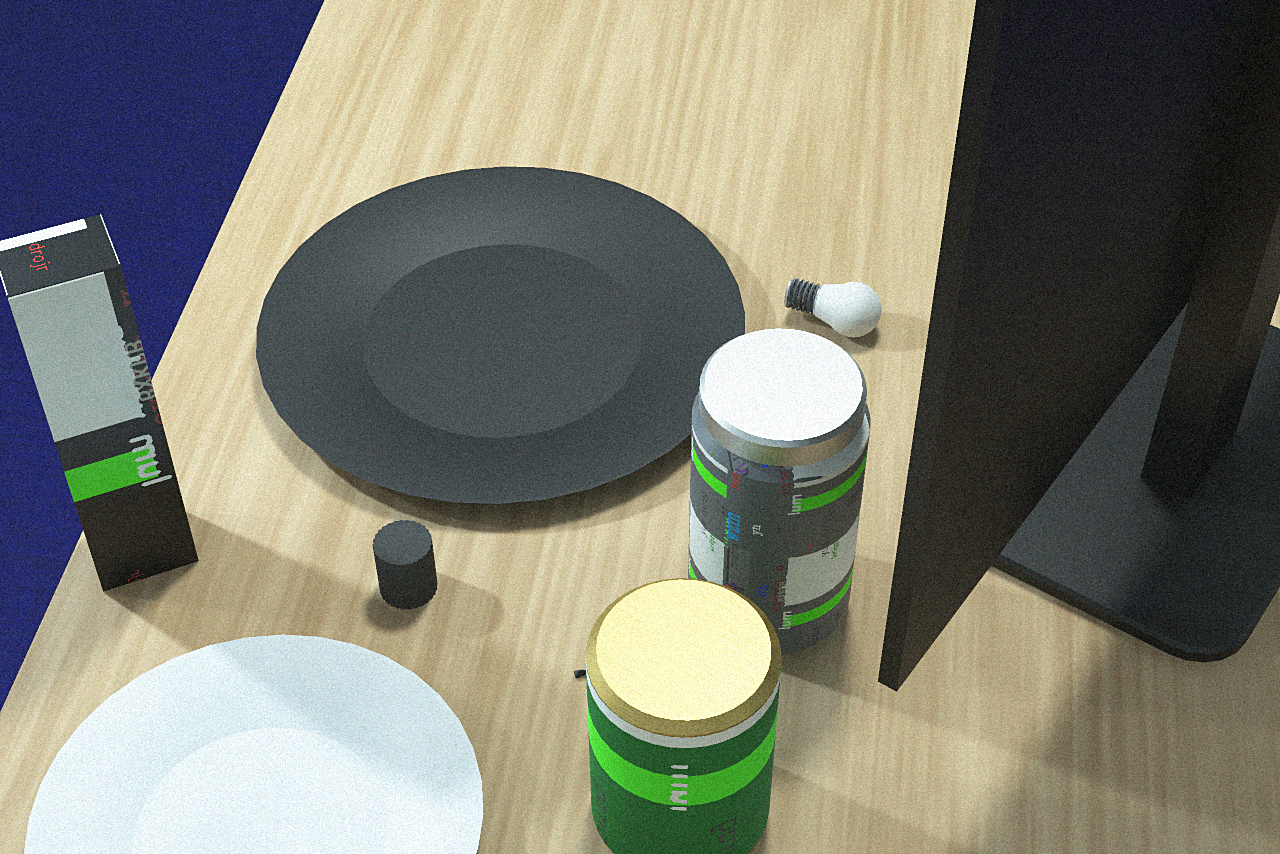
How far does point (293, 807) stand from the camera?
80.5 cm

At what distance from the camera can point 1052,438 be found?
29.17 inches

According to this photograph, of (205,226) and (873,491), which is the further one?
(205,226)

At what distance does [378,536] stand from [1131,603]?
340mm

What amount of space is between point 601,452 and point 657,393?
50 mm

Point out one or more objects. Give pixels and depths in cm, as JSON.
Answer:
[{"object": "jar", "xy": [780, 478], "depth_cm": 77.4}, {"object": "can", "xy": [682, 719], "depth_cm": 70.7}]

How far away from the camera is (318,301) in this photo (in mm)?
1008

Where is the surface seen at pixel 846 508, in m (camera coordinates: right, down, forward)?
(0.086, 0.034, 0.804)

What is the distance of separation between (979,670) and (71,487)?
405 millimetres

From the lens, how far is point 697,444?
0.794 metres

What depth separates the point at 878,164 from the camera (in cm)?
110.2

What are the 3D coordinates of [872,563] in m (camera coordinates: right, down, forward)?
(0.108, 0.063, 0.900)

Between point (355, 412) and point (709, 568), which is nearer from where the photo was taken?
point (709, 568)

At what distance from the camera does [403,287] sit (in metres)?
1.026

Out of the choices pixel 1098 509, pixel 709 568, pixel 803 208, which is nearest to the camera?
pixel 709 568

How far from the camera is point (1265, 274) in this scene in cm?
82.5

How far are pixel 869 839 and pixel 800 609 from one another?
102 mm

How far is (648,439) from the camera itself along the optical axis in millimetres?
936
